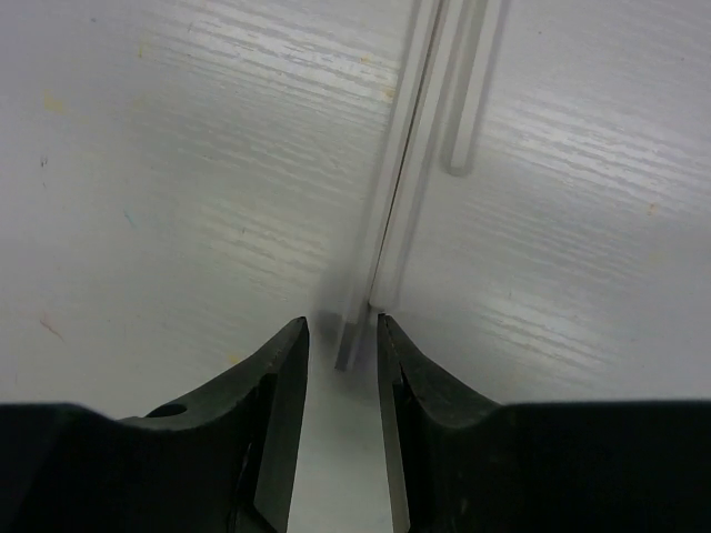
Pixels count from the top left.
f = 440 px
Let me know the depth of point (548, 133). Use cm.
approx. 13.4 cm
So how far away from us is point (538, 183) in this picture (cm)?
approx. 13.8 cm
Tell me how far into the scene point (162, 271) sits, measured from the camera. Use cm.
approx. 16.1 cm
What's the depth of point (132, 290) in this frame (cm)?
approx. 16.5 cm
